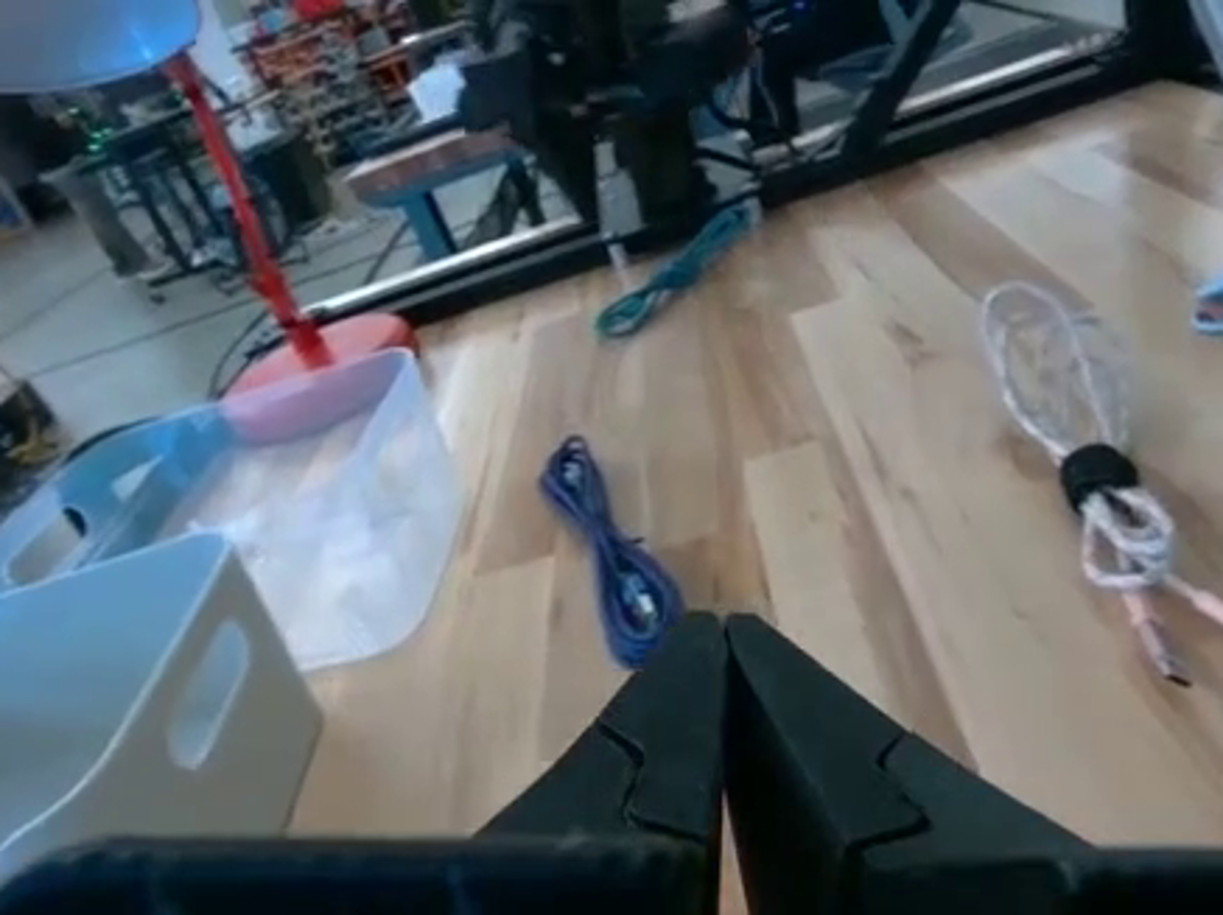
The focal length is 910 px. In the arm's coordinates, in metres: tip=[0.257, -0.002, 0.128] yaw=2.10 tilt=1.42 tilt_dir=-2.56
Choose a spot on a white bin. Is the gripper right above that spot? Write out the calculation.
White bin: pixel (79, 712)
Going straight down, the gripper lands: below the image
Error right in the image ≈ -0.290 m
Error up in the image ≈ 0.197 m
Image right, in the arm's axes = (cos(yaw), sin(yaw)) = (cos(2.10), sin(2.10)) = (-0.505, 0.863)
Image up, in the arm's axes = (-sin(yaw), cos(yaw)) = (-0.863, -0.505)
Move = error right × image right + error up × image up = -0.290 × (-0.505, 0.863) + 0.197 × (-0.863, -0.505) = (-0.024, -0.350) m
New position = tip + move = (0.257, -0.002) + (-0.024, -0.350) = (0.233, -0.352) m
Distance to move = √((-0.024)² + (-0.350)²) = 0.351 m
Lined up (within 0.02 m)? 0.351 ≥ 0.02, so no
